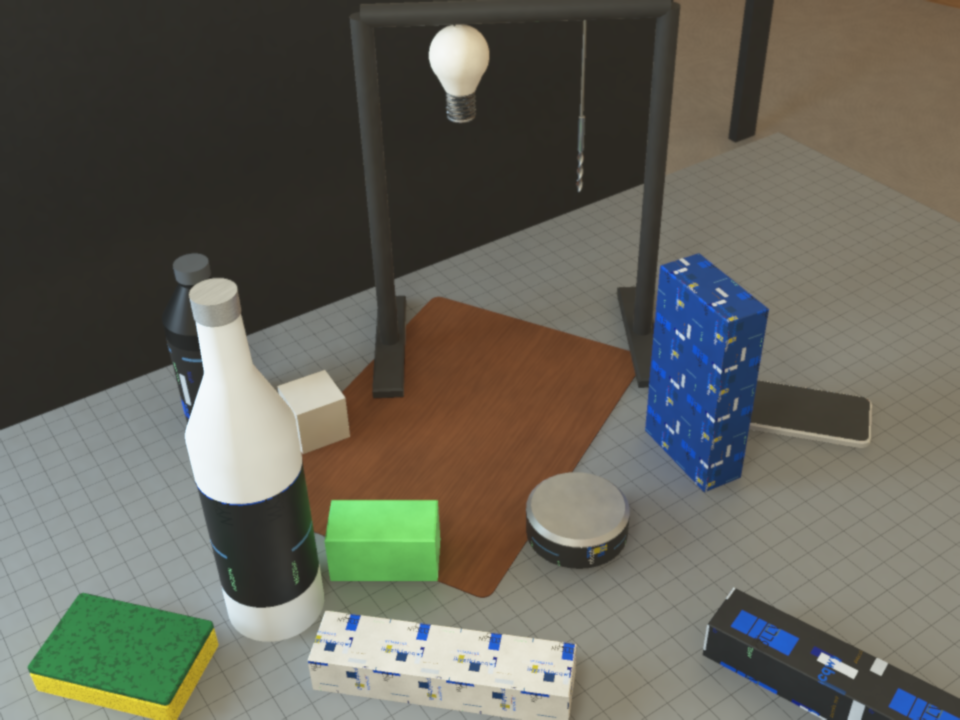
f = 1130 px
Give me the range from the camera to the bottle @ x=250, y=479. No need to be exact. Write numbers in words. Seven hundred sixty-four millimetres.
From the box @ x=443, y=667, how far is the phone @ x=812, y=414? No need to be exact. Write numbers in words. Four hundred fifty millimetres.
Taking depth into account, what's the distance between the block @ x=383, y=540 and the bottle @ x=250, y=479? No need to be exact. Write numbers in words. One hundred fifty-four millimetres.
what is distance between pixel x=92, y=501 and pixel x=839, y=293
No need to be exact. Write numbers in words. Seven hundred eighty-nine millimetres.
